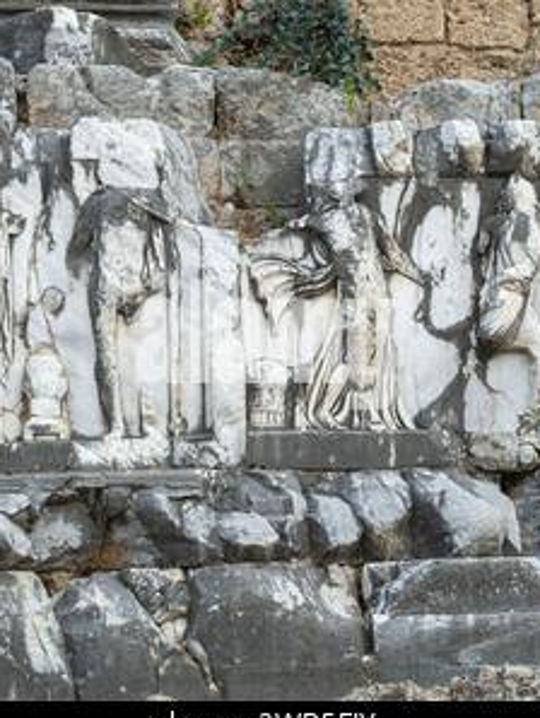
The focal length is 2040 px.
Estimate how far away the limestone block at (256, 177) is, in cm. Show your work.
Edge pixels: (220, 172), (303, 172)
Physical size ≈ 30.6 cm
Size in the image = 303 − 220 = 83 px
Distance from the camera = focal length × physical size ÷ size in the image = 2040 × 30.6 ÷ 83 = 752.1 cm
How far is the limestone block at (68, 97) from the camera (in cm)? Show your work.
Edge pixels: (26, 112), (110, 112)
Physical size ≈ 30.9 cm
Size in the image = 110 − 26 = 84 px
Distance from the camera = focal length × physical size ÷ size in the image = 2040 × 30.9 ÷ 84 = 750.4 cm
